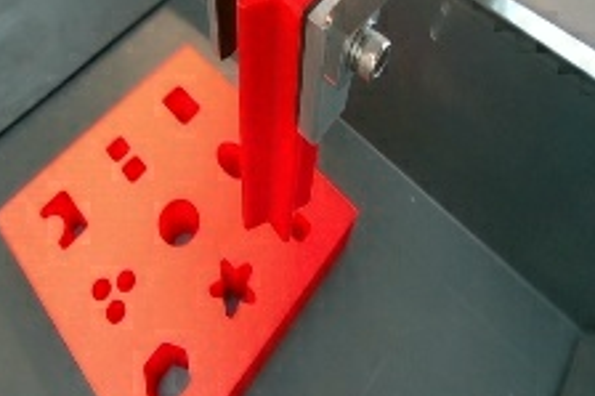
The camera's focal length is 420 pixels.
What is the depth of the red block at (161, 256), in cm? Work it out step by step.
Real span ≈ 23.2 cm
Endpoints: (62, 157), (263, 358)
Apparent span = √((263 - 62)² + (358 - 157)²) = 284 px
Distance = focal length × real span / apparent span = 420 × 23.2 / 284 = 34.3 cm
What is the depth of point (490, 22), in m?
0.318
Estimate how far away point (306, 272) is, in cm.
34.7
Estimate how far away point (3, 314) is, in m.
0.376
